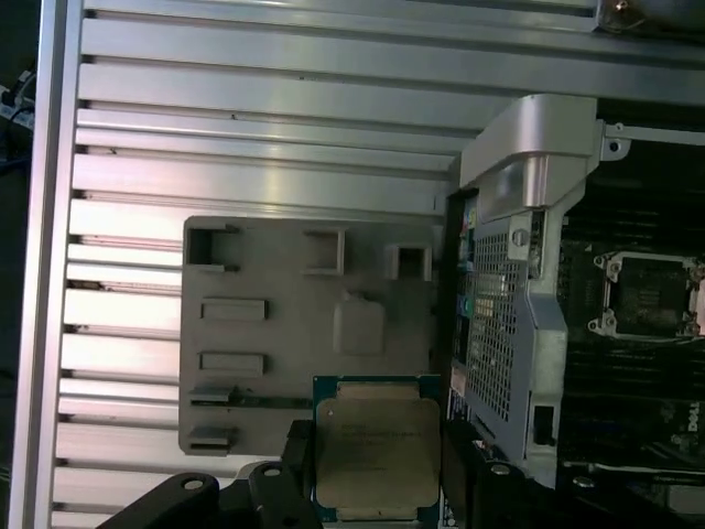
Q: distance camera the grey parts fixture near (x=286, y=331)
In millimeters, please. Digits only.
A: 379
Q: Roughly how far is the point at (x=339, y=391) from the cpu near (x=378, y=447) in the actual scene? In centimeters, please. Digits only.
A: 2.3
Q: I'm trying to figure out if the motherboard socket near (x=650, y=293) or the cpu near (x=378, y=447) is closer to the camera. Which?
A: cpu
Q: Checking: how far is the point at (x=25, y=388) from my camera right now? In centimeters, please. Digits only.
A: 37.8
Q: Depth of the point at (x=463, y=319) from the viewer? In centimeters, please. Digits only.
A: 35.2
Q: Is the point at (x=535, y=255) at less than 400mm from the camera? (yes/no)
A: yes
